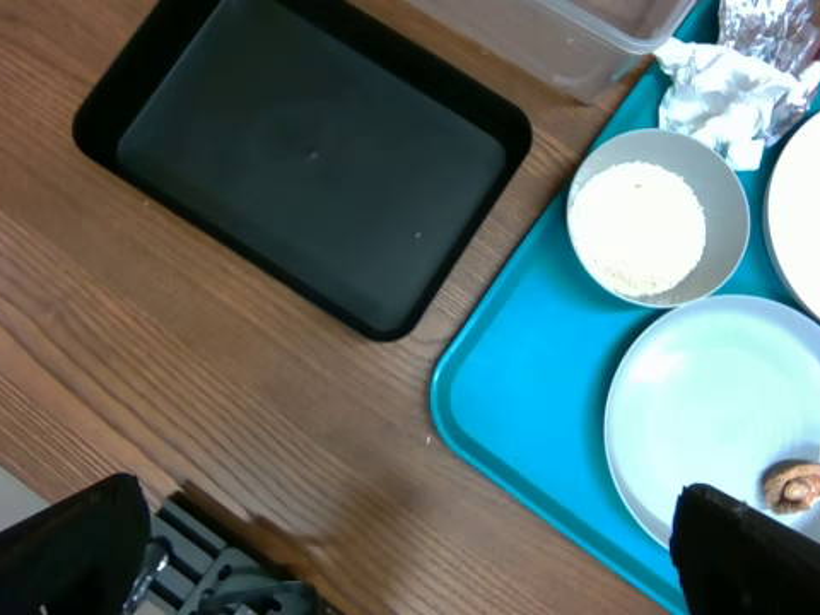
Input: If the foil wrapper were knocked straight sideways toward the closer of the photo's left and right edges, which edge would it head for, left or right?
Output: right
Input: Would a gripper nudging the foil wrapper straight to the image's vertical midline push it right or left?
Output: left
